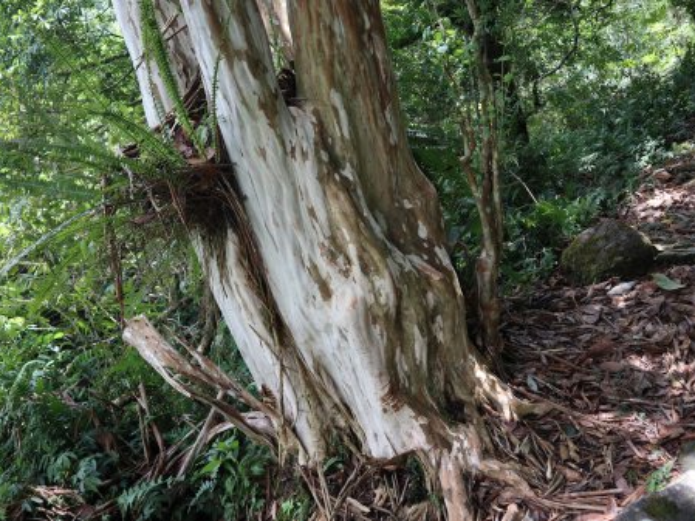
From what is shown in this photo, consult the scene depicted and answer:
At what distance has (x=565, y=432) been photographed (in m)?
2.40

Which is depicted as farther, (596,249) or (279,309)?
(596,249)

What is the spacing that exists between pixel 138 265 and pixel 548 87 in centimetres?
649

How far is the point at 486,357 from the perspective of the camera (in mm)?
2638

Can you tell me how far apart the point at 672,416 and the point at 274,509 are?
5.44 ft

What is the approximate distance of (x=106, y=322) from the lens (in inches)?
137

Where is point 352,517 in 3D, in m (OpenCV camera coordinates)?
(0.02, 1.02, 2.40)

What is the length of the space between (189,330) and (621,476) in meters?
2.14

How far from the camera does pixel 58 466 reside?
2.94 m

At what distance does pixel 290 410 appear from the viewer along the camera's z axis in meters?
2.50

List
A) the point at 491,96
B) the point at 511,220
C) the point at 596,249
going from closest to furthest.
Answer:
the point at 491,96 → the point at 596,249 → the point at 511,220

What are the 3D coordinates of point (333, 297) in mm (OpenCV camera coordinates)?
(-51, 134, 2175)

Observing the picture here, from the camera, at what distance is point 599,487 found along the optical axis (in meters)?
2.16

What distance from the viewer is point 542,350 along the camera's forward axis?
283cm

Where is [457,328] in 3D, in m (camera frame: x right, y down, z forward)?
(0.44, 0.27, 2.44)

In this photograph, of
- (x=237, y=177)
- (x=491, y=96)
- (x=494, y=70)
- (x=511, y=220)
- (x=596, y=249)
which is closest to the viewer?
(x=237, y=177)

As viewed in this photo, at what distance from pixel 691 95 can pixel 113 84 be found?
17.5ft

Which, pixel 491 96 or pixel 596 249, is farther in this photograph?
pixel 596 249

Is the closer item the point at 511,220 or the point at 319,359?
the point at 319,359

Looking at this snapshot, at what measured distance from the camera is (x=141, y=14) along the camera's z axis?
219 cm

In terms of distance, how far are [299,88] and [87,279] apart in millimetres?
1041

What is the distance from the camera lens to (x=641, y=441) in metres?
2.27

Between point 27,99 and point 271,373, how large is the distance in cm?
142
